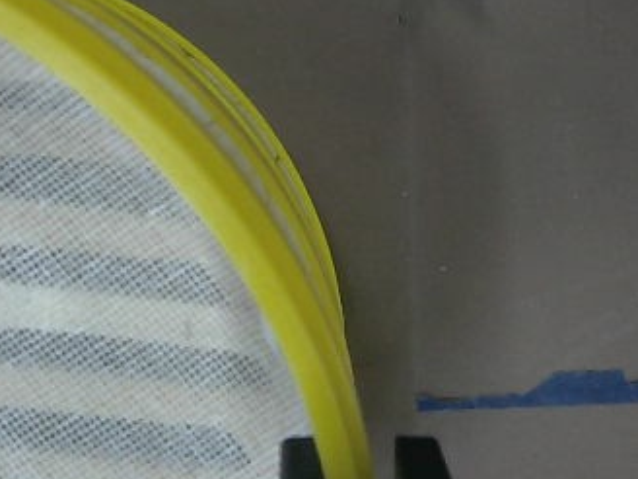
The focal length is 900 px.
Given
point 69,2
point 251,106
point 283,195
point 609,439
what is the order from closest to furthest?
point 69,2 → point 283,195 → point 251,106 → point 609,439

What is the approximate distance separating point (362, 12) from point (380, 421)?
117mm

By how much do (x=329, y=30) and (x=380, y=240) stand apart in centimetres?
6.1

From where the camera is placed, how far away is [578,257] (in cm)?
26.1

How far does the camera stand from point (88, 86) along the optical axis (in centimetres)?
12.5

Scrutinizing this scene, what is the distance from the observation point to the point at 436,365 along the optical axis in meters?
0.265

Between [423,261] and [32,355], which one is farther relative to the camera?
[423,261]

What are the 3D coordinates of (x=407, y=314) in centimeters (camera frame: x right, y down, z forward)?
(2.5, 2.1, 26.2)

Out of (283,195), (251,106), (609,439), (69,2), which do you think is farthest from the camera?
(609,439)

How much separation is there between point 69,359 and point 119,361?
0.010 m

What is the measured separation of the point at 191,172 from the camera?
0.129 meters

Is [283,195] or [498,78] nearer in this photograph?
[283,195]

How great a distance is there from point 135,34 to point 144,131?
21 mm

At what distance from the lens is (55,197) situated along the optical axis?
0.171 meters

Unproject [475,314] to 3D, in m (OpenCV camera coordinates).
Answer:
(0.045, 0.021, 0.263)

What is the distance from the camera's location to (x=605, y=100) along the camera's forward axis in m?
0.255

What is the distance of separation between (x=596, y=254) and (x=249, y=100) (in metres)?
0.108

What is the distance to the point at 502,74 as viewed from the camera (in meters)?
0.253

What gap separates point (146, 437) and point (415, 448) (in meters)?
0.055

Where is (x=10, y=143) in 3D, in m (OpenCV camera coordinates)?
(-0.058, -0.018, 0.169)

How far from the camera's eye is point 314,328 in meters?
0.137

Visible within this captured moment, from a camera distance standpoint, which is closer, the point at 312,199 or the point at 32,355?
the point at 32,355

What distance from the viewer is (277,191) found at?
0.511 feet
